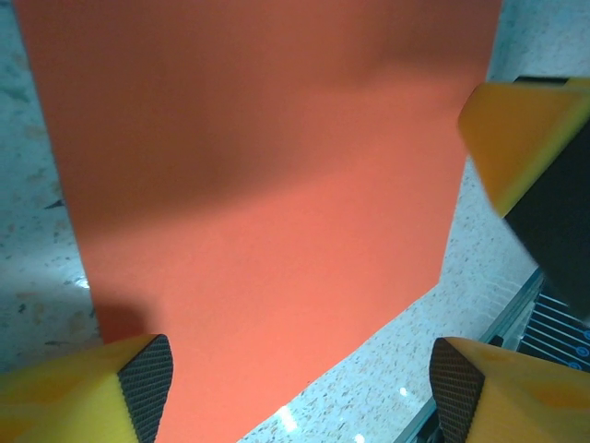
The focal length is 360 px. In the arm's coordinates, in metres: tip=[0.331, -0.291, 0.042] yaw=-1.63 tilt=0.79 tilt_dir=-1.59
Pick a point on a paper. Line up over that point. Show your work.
Paper: at (268, 185)
Where the gripper would land: (231, 301)
Error right in the picture: about 0.016 m
Error up in the picture: about 0.034 m
Picture right, in the arm's axes = (cos(yaw), sin(yaw)) = (cos(-1.63), sin(-1.63)) = (-0.059, -0.998)
Picture up, in the arm's axes = (-sin(yaw), cos(yaw)) = (0.998, -0.059)
Move = error right * picture right + error up * picture up = 0.016 * (-0.059, -0.998) + 0.034 * (0.998, -0.059) = (0.033, -0.018) m
New position = tip + move = (0.331, -0.291) + (0.033, -0.018) = (0.364, -0.309) m
Distance to move = sqrt(0.033^2 + (-0.018)^2) = 0.038 m
Lined up already (within 0.02 m)? 0.038 >= 0.02, so no
